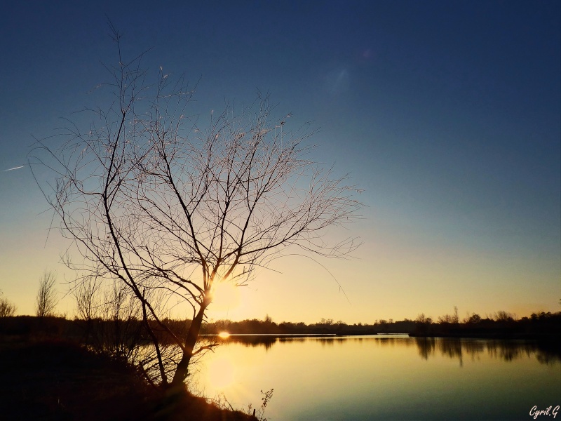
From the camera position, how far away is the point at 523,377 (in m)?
28.0

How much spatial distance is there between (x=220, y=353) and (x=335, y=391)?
2030 cm

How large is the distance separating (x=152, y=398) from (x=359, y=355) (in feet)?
152

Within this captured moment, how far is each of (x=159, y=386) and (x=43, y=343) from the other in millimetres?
15630

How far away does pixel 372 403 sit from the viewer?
842 inches

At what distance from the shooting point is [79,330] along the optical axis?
23.0m

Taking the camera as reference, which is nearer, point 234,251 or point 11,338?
point 234,251

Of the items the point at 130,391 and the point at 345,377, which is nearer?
the point at 130,391

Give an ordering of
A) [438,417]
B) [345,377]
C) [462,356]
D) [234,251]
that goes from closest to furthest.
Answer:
[234,251]
[438,417]
[345,377]
[462,356]

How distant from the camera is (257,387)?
79.6 feet

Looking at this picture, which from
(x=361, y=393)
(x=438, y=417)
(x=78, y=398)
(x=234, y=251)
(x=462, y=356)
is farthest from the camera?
(x=462, y=356)

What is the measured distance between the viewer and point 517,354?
142 ft

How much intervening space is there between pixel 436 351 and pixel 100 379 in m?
50.4

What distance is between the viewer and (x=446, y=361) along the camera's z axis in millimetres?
40531

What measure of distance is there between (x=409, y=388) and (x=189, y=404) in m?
22.8

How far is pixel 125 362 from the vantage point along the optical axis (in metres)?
15.7

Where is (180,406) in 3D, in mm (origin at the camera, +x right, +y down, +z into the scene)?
(-1647, 3230, 6328)

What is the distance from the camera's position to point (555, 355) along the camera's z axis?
136 ft

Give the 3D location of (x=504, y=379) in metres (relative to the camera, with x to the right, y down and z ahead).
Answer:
(16.25, 12.23, 27.84)

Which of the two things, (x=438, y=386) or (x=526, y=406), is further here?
(x=438, y=386)

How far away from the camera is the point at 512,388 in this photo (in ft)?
80.7

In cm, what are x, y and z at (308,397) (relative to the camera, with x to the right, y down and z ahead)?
(166, 1093, 2245)

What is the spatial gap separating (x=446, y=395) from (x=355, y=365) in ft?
50.3
